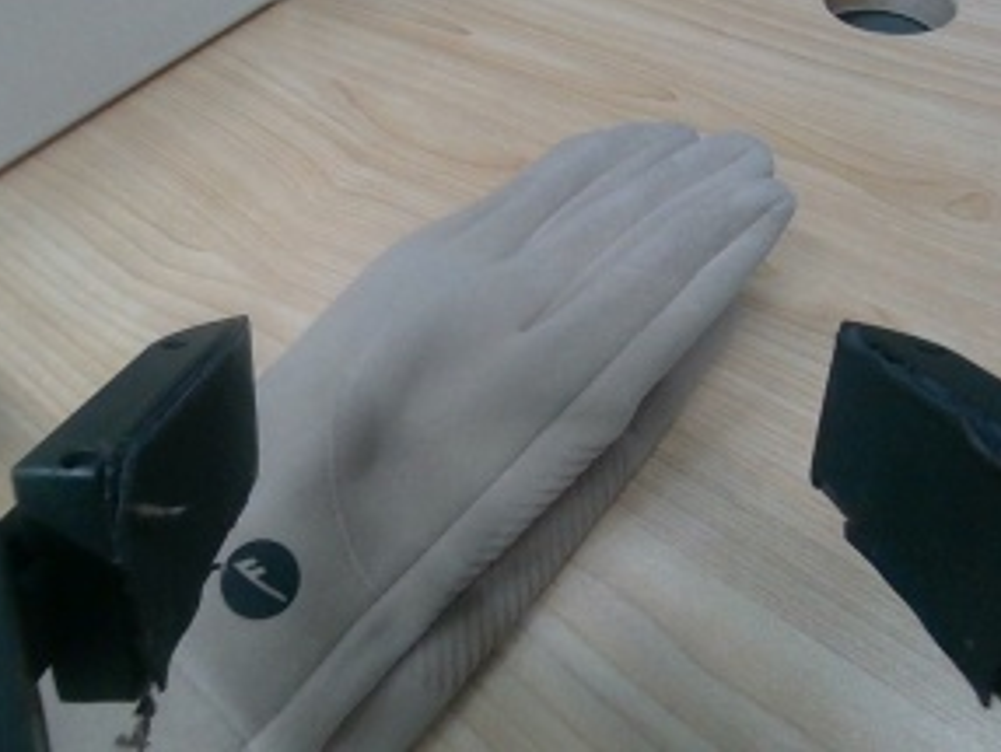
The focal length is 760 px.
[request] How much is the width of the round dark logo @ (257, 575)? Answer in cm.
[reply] Best guess: 1.4 centimetres.
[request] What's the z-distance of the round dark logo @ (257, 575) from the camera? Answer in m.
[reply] Approximately 0.147 metres.
